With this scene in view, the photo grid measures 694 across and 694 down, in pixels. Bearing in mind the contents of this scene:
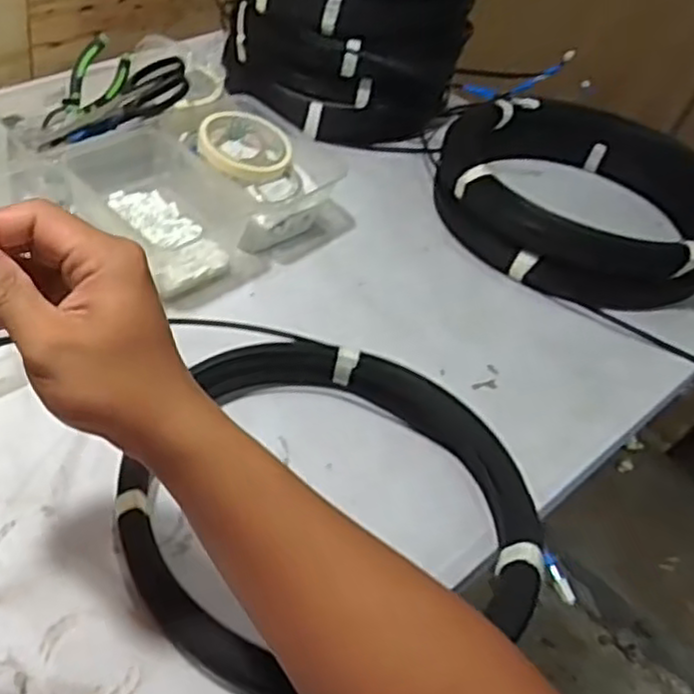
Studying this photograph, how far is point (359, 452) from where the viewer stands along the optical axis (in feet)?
1.854

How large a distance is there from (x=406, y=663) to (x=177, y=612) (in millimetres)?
154

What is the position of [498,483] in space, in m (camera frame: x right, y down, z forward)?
(0.097, 0.098, 0.550)

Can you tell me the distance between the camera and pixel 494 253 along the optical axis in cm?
76.8

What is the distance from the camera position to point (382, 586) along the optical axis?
1.110 ft

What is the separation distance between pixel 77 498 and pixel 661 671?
1156mm

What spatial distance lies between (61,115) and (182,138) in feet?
0.441

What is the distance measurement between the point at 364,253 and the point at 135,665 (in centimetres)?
45.9

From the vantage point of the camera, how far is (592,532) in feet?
4.655

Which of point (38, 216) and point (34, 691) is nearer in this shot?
point (38, 216)

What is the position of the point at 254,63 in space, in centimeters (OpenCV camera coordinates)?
(-11.8, -33.1, 86.0)

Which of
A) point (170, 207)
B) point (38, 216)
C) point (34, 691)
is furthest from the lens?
point (170, 207)

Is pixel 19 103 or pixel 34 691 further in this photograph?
pixel 19 103

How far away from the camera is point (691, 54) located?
4.482 feet

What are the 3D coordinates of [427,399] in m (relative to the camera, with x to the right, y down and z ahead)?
(0.052, 0.041, 0.577)

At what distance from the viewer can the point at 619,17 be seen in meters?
1.408

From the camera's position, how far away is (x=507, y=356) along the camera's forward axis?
68.4cm

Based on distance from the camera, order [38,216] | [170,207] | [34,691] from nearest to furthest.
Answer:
[38,216] → [34,691] → [170,207]

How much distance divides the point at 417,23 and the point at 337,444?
2.144ft

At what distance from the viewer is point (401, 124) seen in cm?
90.1

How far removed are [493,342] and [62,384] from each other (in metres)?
0.474

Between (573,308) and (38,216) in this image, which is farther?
(573,308)

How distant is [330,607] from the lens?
331mm
